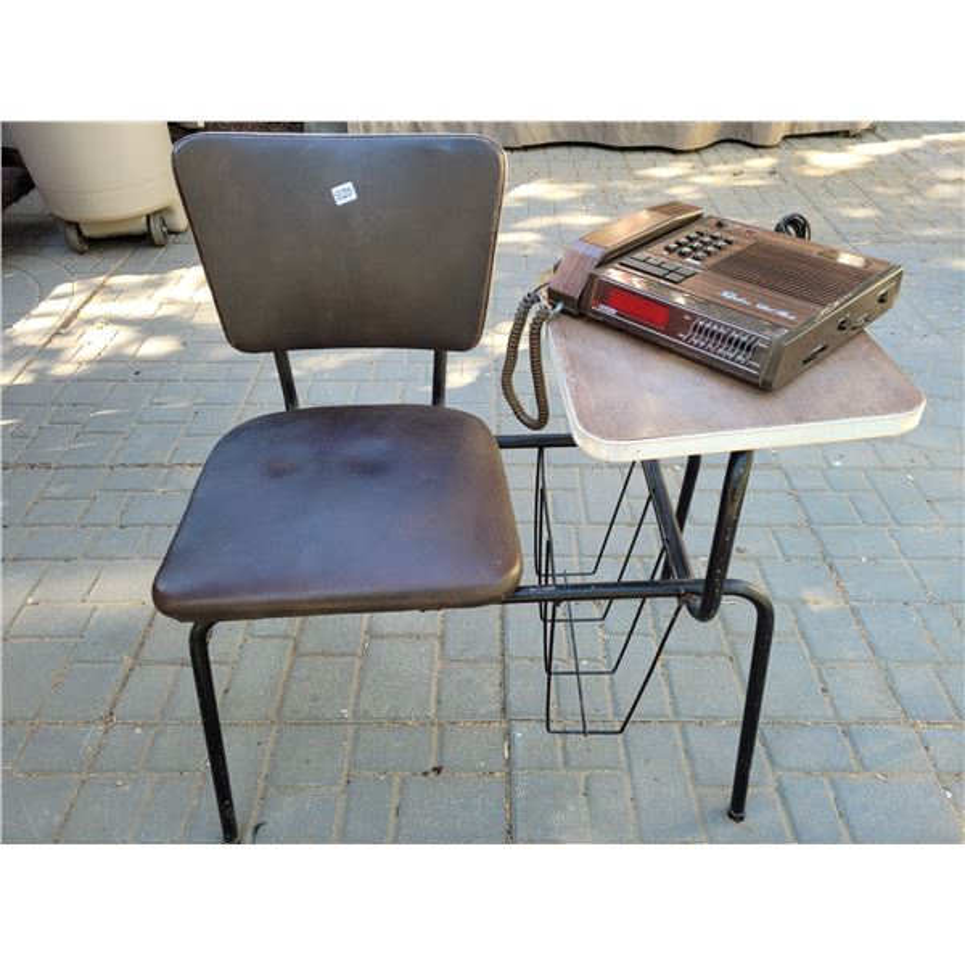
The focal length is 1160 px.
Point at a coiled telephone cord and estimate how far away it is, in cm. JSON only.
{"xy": [533, 359], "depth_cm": 121.0}
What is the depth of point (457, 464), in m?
1.305
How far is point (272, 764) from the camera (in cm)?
145.2
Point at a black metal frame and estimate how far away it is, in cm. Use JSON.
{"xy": [581, 592], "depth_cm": 119.0}
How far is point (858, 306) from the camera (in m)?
1.100
